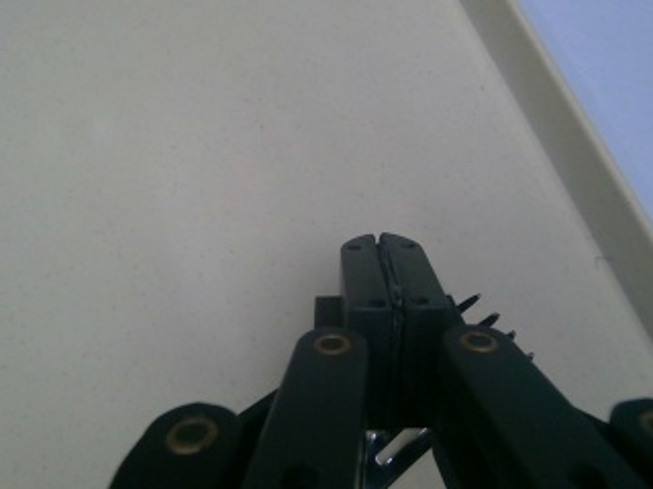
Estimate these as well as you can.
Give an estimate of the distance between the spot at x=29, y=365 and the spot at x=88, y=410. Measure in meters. Somewhere around 0.019 meters.
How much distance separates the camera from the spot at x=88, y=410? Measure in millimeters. Maybe 109 millimeters.
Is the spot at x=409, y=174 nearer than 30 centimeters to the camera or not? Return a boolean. True
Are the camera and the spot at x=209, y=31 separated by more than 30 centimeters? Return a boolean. False
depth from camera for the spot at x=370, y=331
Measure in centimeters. Roughly 7.6 centimeters from the viewpoint.
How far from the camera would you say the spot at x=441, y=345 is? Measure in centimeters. Depth: 7.1 centimeters.
